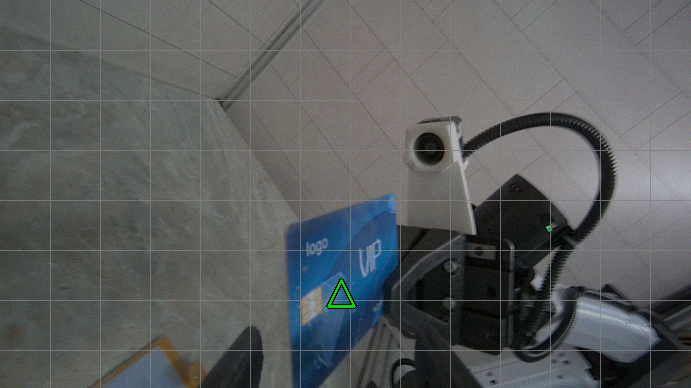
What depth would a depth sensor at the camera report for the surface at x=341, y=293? 11.1 centimeters
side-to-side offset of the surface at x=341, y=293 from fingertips Right by 0.3 centimeters
